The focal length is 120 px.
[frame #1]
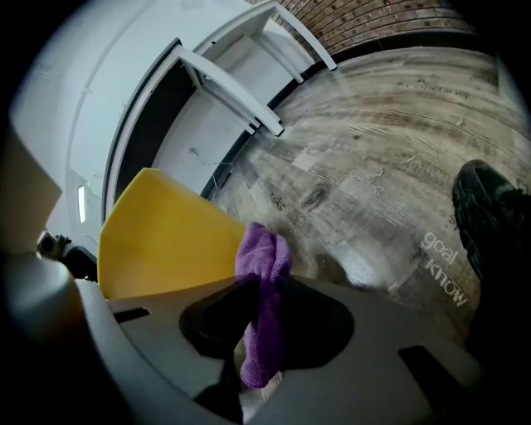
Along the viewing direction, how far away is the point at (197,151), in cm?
112.6cm.
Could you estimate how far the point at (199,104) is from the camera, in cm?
88.6cm.
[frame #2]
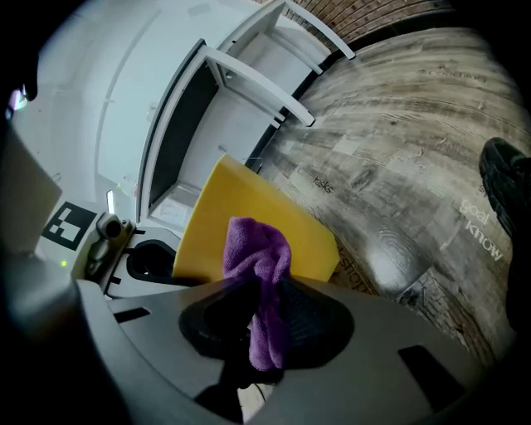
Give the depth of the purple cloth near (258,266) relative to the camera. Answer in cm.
10.3cm.
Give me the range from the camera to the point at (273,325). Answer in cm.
8.7cm.
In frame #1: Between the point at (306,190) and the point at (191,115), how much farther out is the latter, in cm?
59.2cm.
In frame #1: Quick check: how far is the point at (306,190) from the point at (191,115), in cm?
135.5cm.
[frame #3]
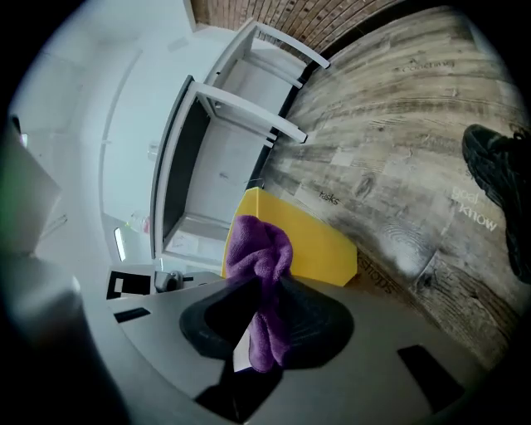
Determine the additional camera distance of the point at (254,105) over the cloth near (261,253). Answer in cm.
43.6cm.
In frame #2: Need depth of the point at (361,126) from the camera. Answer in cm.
31.7cm.
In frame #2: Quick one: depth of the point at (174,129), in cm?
62.3cm.
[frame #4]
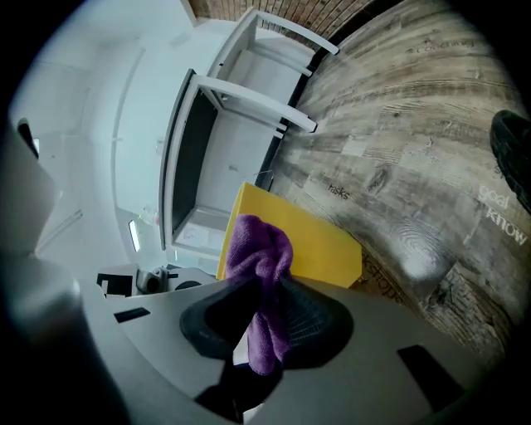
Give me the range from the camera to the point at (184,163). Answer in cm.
76.5cm.
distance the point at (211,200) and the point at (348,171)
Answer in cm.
146.8cm.
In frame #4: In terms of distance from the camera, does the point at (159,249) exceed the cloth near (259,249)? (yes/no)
Yes.
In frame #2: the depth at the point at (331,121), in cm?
47.0cm.
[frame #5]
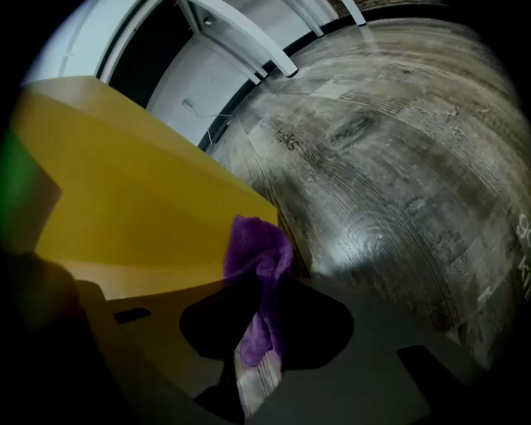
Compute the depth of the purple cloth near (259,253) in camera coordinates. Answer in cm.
11.9cm.
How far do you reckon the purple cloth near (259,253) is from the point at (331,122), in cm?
22.2cm.
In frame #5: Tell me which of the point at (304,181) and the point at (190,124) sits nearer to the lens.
The point at (304,181).
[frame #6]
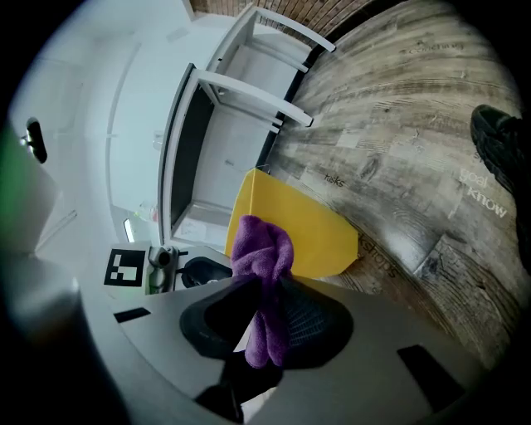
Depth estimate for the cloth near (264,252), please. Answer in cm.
11.3cm.
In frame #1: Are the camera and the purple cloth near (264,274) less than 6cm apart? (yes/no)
No.
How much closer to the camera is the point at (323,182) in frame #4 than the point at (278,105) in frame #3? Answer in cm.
70.6cm.
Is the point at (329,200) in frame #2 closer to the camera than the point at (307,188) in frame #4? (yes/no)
Yes.
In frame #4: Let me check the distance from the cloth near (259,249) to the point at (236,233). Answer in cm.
2.6cm.
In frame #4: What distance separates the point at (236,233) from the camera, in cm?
11.3cm.
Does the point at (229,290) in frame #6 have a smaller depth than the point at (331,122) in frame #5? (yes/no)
Yes.
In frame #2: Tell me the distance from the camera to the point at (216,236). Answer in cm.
12.1cm.
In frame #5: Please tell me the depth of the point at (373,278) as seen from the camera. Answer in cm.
8.2cm.
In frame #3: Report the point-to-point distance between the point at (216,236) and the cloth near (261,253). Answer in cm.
139.8cm.
